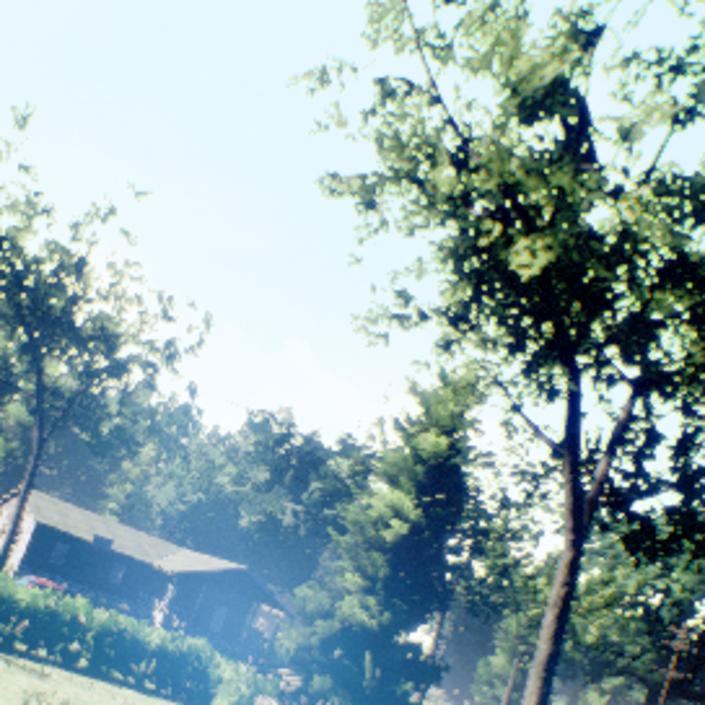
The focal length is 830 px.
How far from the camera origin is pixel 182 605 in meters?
63.5

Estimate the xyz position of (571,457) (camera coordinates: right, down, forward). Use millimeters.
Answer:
(5471, 2966, 22647)

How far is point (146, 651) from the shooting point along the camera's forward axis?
27141 millimetres

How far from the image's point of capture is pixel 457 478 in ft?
114

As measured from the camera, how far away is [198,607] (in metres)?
59.0

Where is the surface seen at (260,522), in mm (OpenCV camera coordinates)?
(-8559, 16019, 74916)

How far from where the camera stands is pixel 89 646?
85.9ft

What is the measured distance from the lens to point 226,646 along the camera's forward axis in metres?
59.5

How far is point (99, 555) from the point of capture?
5970cm

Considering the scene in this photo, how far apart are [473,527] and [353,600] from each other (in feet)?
98.1

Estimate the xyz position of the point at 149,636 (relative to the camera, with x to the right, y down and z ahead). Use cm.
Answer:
(-708, 1002, 2714)

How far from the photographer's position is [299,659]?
104 ft

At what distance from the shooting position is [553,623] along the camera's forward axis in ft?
70.5
